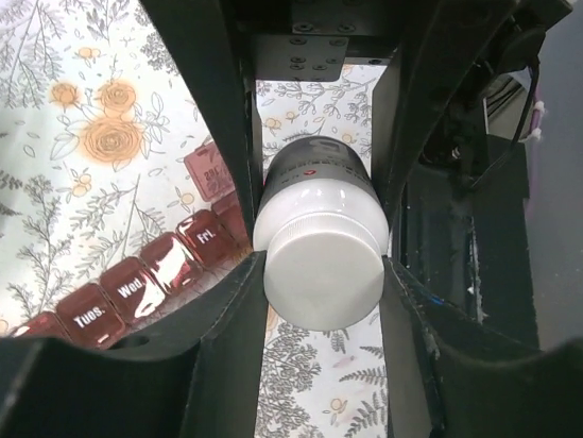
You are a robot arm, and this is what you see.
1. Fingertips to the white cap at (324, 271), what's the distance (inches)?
0.7 inches
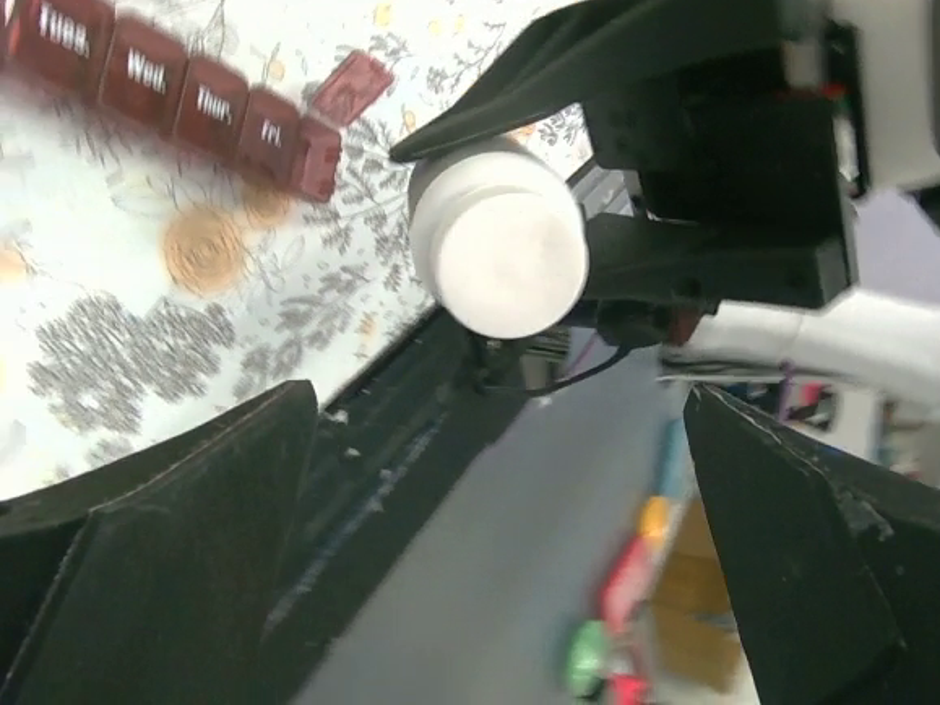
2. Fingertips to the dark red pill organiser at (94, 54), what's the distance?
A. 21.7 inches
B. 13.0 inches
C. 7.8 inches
C
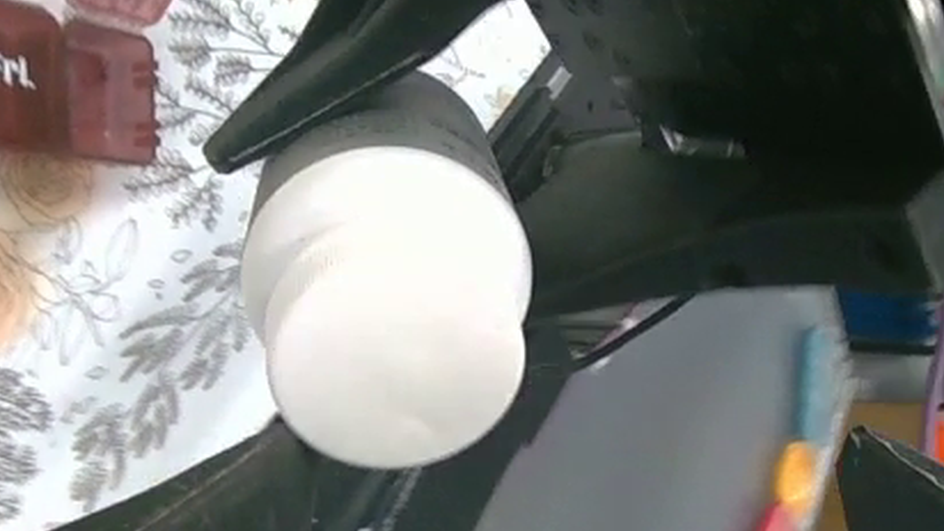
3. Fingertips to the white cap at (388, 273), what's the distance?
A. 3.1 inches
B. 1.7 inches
B
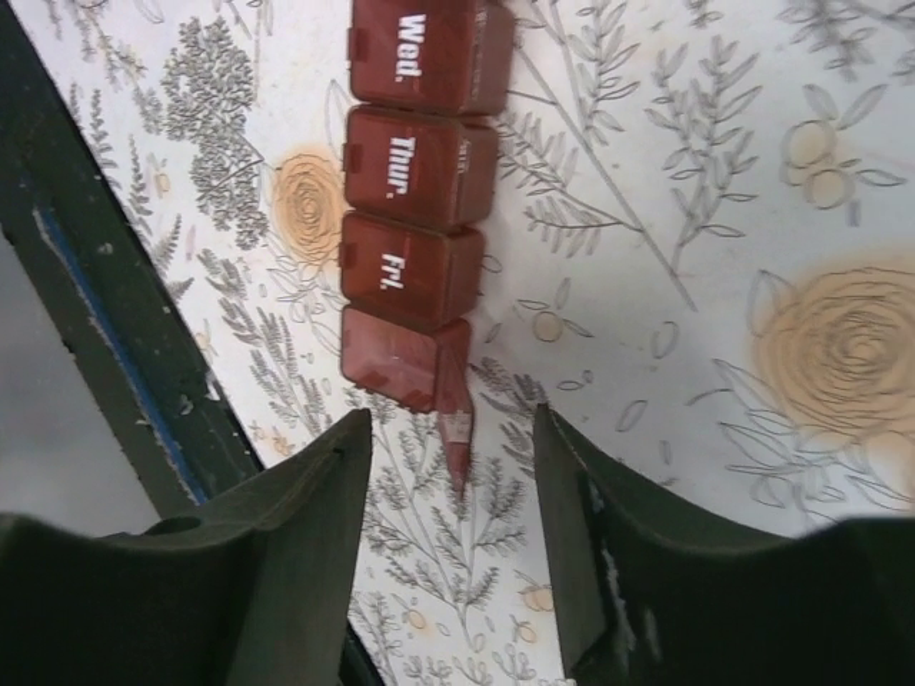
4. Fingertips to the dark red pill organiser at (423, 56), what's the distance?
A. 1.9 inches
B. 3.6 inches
B
